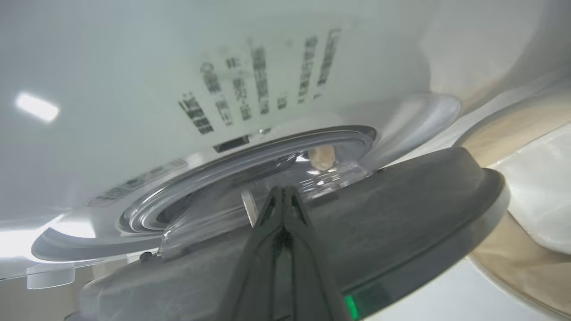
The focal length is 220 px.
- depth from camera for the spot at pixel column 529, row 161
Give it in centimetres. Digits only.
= 31.5
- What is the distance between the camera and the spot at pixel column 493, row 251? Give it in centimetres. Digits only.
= 35.1
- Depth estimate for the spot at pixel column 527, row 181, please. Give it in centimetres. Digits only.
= 32.5
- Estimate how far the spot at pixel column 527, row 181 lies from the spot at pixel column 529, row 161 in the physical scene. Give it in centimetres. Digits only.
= 3.4
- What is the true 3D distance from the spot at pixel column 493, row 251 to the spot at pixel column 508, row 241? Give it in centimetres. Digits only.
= 3.2
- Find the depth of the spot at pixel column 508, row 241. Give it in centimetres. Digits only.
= 35.2
